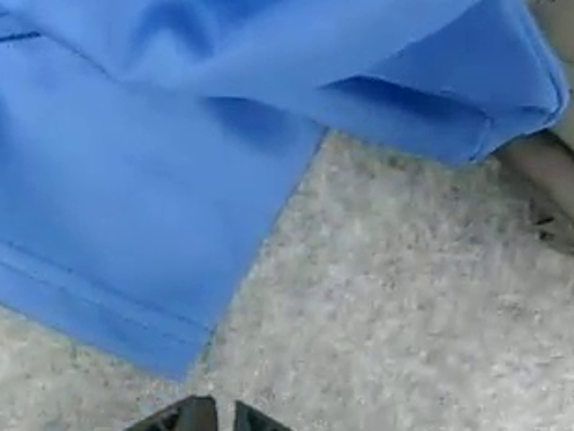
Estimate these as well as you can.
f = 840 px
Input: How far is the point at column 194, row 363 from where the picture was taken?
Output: about 24.3 cm
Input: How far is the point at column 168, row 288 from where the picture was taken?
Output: about 23.8 cm
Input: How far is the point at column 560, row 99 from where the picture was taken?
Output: about 20.4 cm
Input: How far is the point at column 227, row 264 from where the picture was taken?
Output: about 24.2 cm
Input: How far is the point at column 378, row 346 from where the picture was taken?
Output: about 25.4 cm
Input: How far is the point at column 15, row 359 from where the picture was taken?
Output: about 23.6 cm
